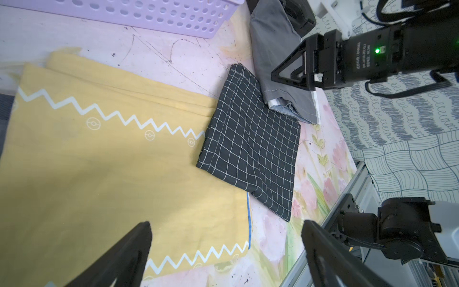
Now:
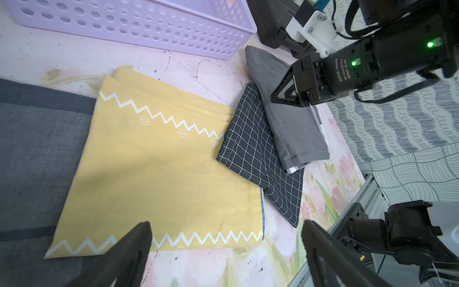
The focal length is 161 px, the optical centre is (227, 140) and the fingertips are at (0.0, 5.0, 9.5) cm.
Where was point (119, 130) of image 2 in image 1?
[53, 140]
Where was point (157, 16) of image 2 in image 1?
out of view
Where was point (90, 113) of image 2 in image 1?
[7, 118]
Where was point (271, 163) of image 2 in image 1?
[259, 162]
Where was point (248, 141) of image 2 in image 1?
[233, 139]
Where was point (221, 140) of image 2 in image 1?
[200, 140]
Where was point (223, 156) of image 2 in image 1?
[204, 161]
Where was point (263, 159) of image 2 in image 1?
[251, 158]
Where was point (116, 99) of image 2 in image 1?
[47, 97]
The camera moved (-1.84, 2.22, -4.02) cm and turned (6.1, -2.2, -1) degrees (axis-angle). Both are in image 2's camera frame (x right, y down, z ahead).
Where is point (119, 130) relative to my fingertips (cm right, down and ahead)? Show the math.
Same point in image 1: (53, 140)
Lens distortion: small
With the camera's turn undone = (53, 140) rotated by (-6.1, 2.2, 1) degrees = (65, 154)
Shift in x = 65 - 119 = -54 px
Pixels from centre = 65 - 227 = -162 px
Depth = (focal length · move right - pixels from centre · move ahead) / shift = (161 · (-1.84) - (-162) · (-4.02)) / (-54) = (-296.24 - 651.24) / (-54) = -947.48 / (-54) = 17.5 cm
Right of the camera = (x - centre x) · depth / focal length = (119 - 227) · 17.5 / 161 = -11.7 cm
Down from the camera = (y - centre y) · depth / focal length = (130 - 140) · 17.5 / 161 = -1.1 cm
Offset = (right, down, depth) - fingertips = (-11.7, -1.1, 17.5) - (0.0, 5.0, 9.5) = (-11.7, -6.1, 8.0) cm
Between the fingers? no
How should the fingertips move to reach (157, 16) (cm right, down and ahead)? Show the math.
Same point in image 1: out of view, so can't triangulate
Estimated depth ≈ 22.0 cm
Right of the camera ≈ -9.5 cm
Down from the camera ≈ -15.8 cm
Offset = (right, down, depth) - fingertips = (-9.5, -15.8, 22.0) - (0.0, 5.0, 9.5) = (-9.5, -20.8, 12.5) cm
Between the fingers? no
